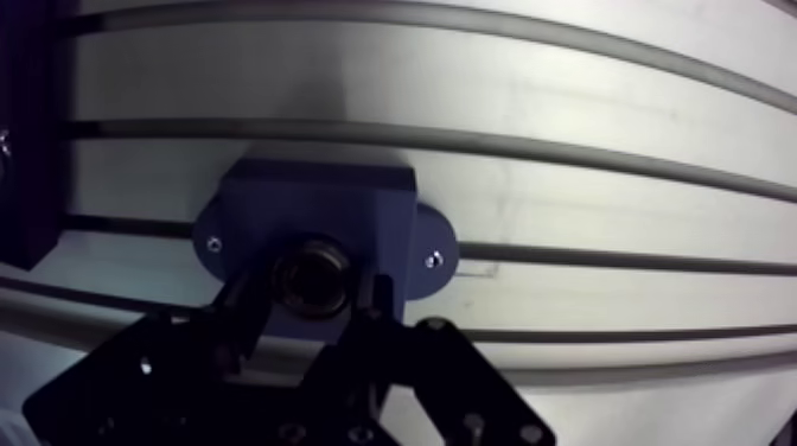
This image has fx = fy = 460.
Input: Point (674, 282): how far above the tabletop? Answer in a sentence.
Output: Relative to the tabletop, the height of point (674, 282) is 0.0 cm.
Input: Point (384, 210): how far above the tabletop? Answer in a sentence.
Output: Relative to the tabletop, the height of point (384, 210) is 2.4 cm.
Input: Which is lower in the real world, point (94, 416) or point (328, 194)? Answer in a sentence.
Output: The one that's lower is point (328, 194).
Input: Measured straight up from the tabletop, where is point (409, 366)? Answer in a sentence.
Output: Measured up from the tabletop, point (409, 366) is at 8.6 cm.
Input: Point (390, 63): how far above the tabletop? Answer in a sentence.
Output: Point (390, 63) is 0.0 cm above the tabletop.
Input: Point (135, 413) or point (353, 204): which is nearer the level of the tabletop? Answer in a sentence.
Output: The one that's lower is point (353, 204).
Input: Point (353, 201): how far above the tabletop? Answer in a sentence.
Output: Measured up from the tabletop, point (353, 201) is at 2.4 cm.
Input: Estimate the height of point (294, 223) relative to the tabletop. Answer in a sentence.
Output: Point (294, 223) is 2.5 cm above the tabletop.
